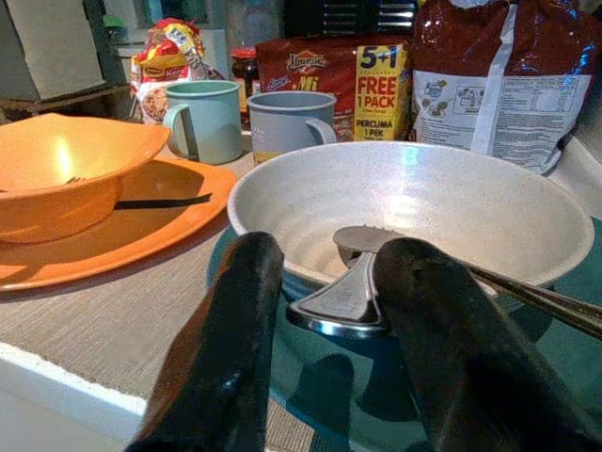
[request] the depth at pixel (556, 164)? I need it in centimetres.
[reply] 37 cm
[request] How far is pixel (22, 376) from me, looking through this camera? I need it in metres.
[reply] 0.18 m
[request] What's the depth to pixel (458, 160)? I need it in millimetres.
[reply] 229 mm
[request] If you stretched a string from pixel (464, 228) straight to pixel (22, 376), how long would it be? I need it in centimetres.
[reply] 24 cm
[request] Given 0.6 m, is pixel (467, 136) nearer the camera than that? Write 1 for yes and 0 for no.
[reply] 1
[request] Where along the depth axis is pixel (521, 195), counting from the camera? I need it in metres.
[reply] 0.19 m
